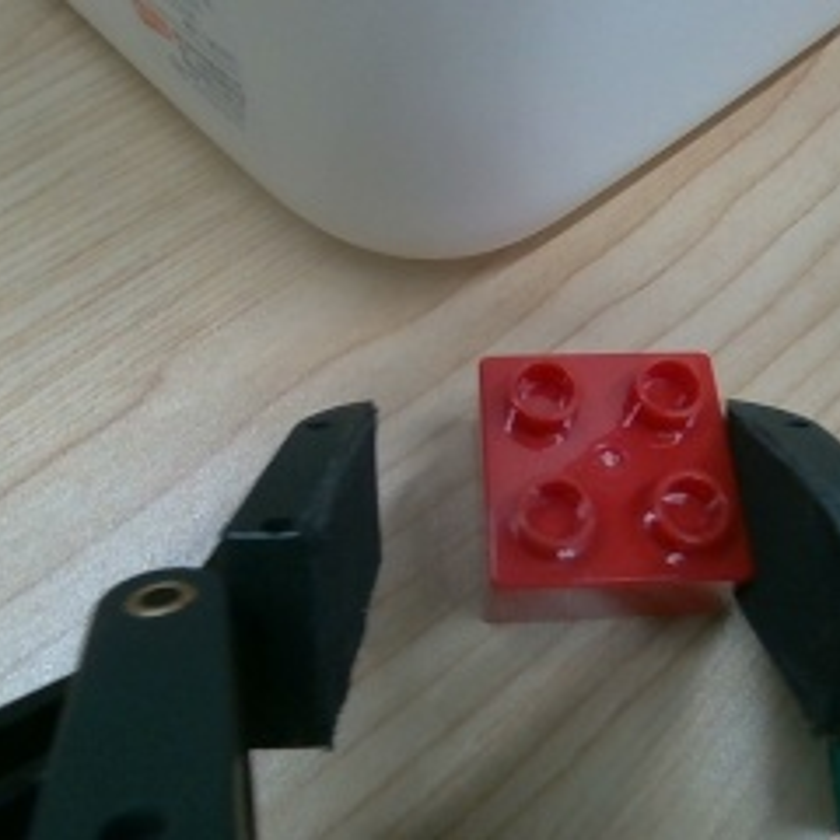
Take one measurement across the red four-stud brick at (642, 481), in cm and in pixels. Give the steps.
Real size ≈ 2.7 cm
Endpoints: (484, 489), (732, 477)
Size in pixels = √((732 − 484)² + (489 − 477)²) = 248 px
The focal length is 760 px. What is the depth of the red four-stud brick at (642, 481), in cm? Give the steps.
Depth = focal length × real size ÷ size in pixels = 760 × 2.7 ÷ 248 = 8.3 cm
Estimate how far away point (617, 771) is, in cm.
9.7
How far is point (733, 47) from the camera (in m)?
0.12
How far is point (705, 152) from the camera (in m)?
0.15
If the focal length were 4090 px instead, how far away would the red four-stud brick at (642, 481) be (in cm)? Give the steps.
Depth = focal length × real size ÷ size in pixels = 4090 × 2.7 ÷ 248 = 44.5 cm
